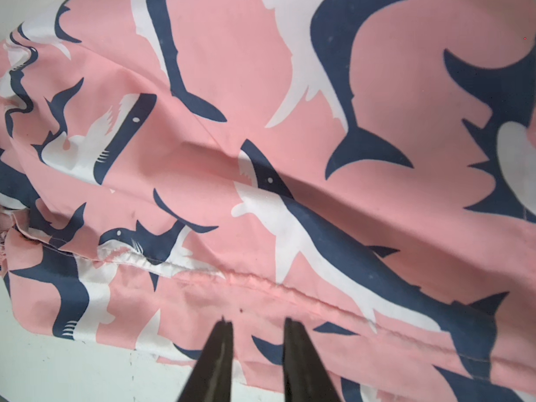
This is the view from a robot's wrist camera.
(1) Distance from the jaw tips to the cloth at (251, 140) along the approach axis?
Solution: Approx. 98 millimetres.
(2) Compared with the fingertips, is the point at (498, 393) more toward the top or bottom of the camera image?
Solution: Bottom.
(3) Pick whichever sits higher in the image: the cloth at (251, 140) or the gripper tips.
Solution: The cloth at (251, 140).
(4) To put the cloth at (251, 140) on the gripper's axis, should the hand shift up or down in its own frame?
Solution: Up.
